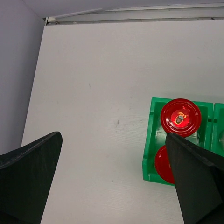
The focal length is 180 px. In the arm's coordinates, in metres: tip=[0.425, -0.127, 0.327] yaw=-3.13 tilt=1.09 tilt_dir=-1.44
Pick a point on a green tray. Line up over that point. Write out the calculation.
Green tray: pixel (150, 140)
Where the gripper would land: (145, 146)
Offset right in the picture ~ 0.016 m
Offset up in the picture ~ 0.008 m
Picture right, in the arm's axes = (cos(yaw), sin(yaw)) = (cos(-3.13), sin(-3.13)) = (-1.000, -0.012)
Picture up, in the arm's axes = (-sin(yaw), cos(yaw)) = (0.012, -1.000)
Move = offset right * picture right + offset up * picture up = 0.016 * (-1.000, -0.012) + 0.008 * (0.012, -1.000) = (-0.016, -0.008) m
Goal = tip + move = (0.425, -0.127) + (-0.016, -0.008) = (0.409, -0.135) m
Distance to move = sqrt((-0.016)**2 + (-0.008)**2) = 0.018 m
Already lined up (within 0.02 m)? 0.018 < 0.02, so yes
